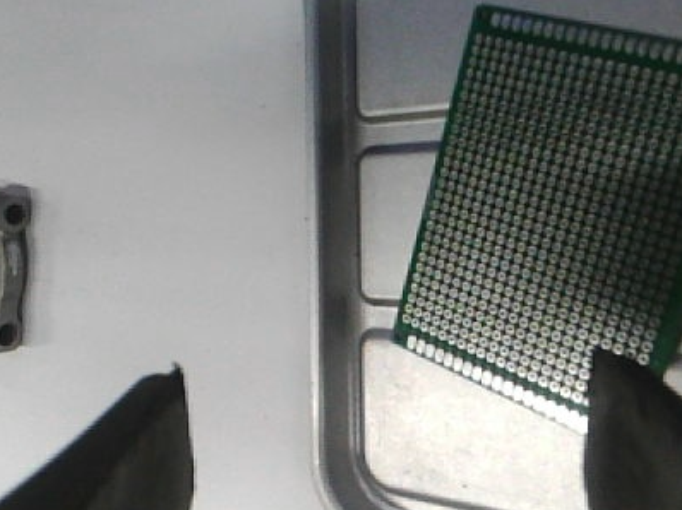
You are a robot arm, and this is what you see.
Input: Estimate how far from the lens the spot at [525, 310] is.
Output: 179 millimetres
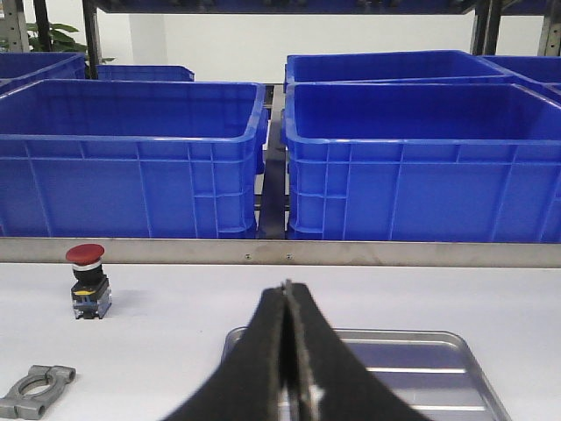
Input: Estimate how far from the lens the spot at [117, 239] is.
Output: 593 millimetres
